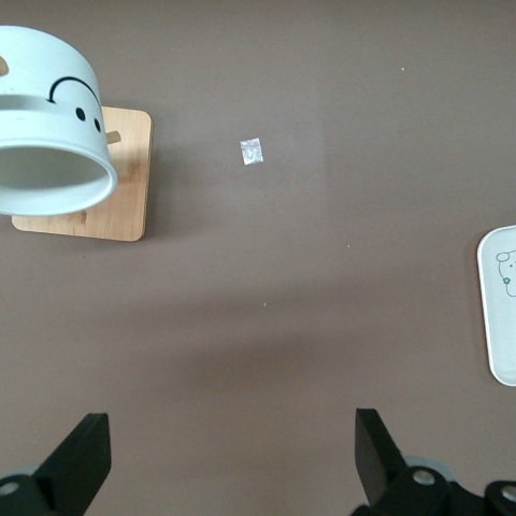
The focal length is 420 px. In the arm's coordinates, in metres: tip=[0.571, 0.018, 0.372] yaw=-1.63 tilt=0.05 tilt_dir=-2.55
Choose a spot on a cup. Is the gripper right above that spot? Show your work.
Cup: at (27, 118)
Going straight down, the gripper lands at: (244, 273)
Gap right in the image ≈ -0.115 m
Gap up in the image ≈ 0.136 m
Image right, in the arm's axes = (cos(yaw), sin(yaw)) = (cos(-1.63), sin(-1.63)) = (-0.059, -0.998)
Image up, in the arm's axes = (-sin(yaw), cos(yaw)) = (0.998, -0.059)
Move = gap right × image right + gap up × image up = -0.115 × (-0.059, -0.998) + 0.136 × (0.998, -0.059) = (0.143, 0.107) m
Goal = tip + move = (0.571, 0.018) + (0.143, 0.107) = (0.714, 0.125) m
Distance to move = √(0.143² + 0.107²) = 0.179 m
Lined up (within 0.02 m)? 0.179 ≥ 0.02, so no
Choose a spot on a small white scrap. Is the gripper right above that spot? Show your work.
Small white scrap: at (251, 152)
Going straight down, the gripper lands at: (244, 273)
Gap right in the image ≈ 0.012 m
Gap up in the image ≈ 0.156 m
Image right, in the arm's axes = (cos(yaw), sin(yaw)) = (cos(-1.63), sin(-1.63)) = (-0.059, -0.998)
Image up, in the arm's axes = (-sin(yaw), cos(yaw)) = (0.998, -0.059)
Move = gap right × image right + gap up × image up = 0.012 × (-0.059, -0.998) + 0.156 × (0.998, -0.059) = (0.155, -0.021) m
Goal = tip + move = (0.571, 0.018) + (0.155, -0.021) = (0.726, -0.003) m
Distance to move = √(0.155² + (-0.021)²) = 0.156 m
Lined up (within 0.02 m)? 0.156 ≥ 0.02, so no
